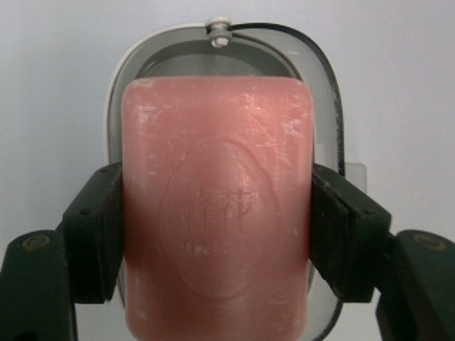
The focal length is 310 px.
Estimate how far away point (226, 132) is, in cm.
6.8
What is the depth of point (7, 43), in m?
0.17
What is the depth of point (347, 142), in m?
0.16
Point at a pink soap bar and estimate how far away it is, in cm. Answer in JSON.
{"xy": [218, 138], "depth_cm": 6.8}
